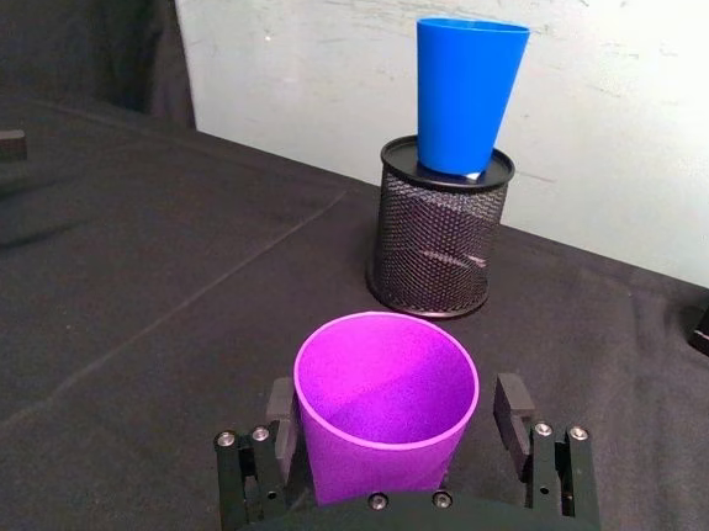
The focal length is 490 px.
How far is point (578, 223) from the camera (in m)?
0.677
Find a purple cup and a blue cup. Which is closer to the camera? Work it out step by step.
Purple cup: pixel (389, 388), depth ~ 20.5 cm
Blue cup: pixel (467, 57), depth ~ 25.0 cm
Depths: 20.5 < 25.0
Closer: purple cup
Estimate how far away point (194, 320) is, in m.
0.300
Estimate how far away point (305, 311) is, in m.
0.317
